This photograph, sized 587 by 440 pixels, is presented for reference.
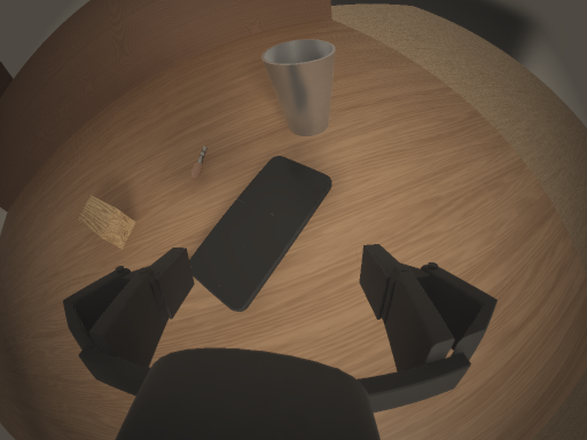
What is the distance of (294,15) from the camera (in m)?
0.473

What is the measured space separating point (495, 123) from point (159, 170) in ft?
6.845

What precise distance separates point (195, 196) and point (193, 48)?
53.6cm

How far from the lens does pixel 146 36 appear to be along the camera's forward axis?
0.374 m

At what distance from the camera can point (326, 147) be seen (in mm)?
243

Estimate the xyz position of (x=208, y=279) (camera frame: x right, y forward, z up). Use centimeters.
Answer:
(-7.4, 18.5, -5.1)

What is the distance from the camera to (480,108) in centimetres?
124.9

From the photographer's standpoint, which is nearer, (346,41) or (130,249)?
(130,249)

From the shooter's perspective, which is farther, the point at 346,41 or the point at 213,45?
the point at 213,45

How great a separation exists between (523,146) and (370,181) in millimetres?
1943

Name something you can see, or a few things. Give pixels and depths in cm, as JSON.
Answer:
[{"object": "cup", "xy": [303, 83], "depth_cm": 18.2}, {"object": "phone", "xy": [258, 230], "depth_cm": 19.9}, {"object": "block", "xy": [107, 221], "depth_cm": 19.8}, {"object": "plug", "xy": [198, 165], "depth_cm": 24.7}]

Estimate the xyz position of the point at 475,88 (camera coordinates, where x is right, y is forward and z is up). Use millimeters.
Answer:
(1669, 1375, 1206)

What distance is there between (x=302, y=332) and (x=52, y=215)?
22.13 inches

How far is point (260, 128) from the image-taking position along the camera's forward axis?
10.76 inches

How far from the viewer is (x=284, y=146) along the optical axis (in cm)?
25.2

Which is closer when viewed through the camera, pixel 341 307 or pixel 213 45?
pixel 341 307

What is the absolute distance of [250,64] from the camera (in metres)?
0.378

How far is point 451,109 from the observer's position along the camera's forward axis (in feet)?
0.827
